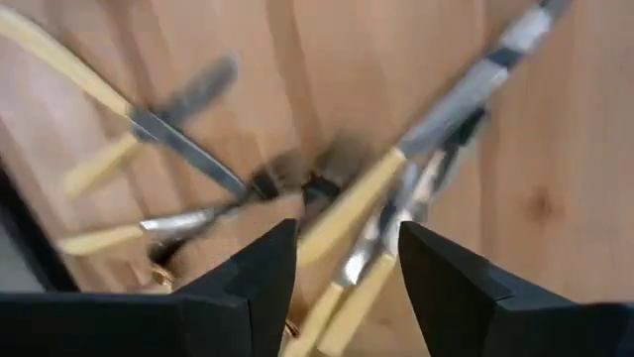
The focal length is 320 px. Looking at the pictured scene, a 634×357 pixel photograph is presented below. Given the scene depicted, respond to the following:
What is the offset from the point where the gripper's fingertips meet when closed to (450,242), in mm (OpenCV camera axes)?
(25, -3, -23)

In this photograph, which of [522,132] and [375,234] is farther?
[375,234]

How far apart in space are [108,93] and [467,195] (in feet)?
0.80

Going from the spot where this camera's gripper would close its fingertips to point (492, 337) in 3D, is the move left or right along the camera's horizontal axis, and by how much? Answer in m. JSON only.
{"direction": "right", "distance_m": 0.021}

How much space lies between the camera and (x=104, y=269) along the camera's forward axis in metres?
0.32

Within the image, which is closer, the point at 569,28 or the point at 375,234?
the point at 569,28

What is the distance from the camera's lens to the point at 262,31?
17.8 centimetres

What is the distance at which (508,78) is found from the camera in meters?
0.15

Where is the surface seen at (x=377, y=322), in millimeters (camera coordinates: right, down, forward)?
(44, 107, 242)

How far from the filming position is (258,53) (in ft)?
0.60

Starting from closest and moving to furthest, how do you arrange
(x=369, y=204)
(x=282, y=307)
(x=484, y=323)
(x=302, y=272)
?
(x=484, y=323) < (x=282, y=307) < (x=369, y=204) < (x=302, y=272)

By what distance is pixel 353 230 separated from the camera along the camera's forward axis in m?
0.21

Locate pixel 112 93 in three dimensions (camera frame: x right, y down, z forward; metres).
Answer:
(-0.144, -0.061, 0.220)

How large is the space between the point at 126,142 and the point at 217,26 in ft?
0.38

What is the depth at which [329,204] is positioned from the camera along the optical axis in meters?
0.21

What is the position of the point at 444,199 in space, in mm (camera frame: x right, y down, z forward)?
(73, 11, 187)

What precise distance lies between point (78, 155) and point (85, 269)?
0.14 meters

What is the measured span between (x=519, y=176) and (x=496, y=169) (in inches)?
0.47

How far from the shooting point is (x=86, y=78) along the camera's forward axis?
220 millimetres

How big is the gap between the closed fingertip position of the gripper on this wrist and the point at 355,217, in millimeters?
94

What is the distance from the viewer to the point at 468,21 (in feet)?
0.49

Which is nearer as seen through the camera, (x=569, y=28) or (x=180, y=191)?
(x=569, y=28)

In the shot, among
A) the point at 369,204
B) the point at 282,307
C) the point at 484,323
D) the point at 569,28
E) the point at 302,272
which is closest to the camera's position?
the point at 484,323

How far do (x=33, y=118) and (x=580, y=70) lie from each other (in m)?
0.37

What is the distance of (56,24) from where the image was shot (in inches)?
8.49

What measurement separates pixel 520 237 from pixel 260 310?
6.88 inches

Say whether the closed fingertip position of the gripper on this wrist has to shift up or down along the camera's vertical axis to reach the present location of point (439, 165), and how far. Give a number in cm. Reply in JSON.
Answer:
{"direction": "up", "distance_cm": 2.8}
